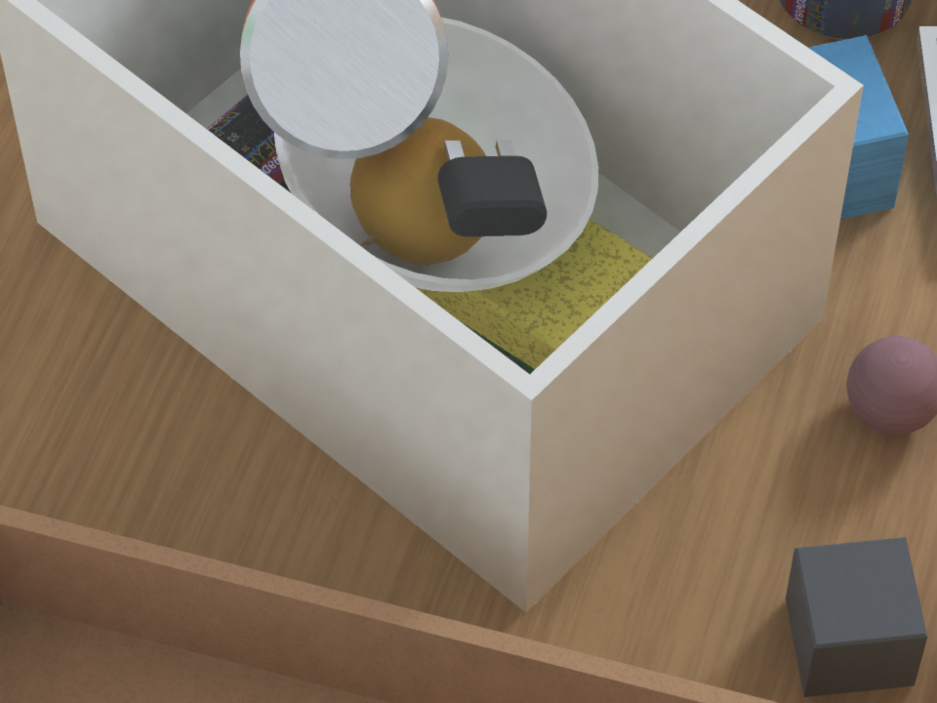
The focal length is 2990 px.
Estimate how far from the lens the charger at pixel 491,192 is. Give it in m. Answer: 1.21
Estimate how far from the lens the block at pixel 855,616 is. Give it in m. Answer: 1.21
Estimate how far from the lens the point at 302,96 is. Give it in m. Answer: 1.22
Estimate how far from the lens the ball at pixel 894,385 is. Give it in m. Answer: 1.27
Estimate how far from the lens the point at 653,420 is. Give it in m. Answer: 1.24
